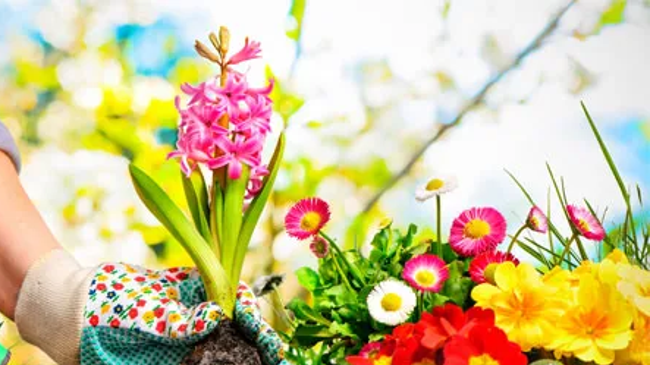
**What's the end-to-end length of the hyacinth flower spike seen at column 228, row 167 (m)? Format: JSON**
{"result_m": 0.190}

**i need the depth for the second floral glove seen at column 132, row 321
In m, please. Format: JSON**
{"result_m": 1.159}

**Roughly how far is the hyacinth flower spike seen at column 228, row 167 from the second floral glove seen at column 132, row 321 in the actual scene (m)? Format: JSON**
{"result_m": 0.133}

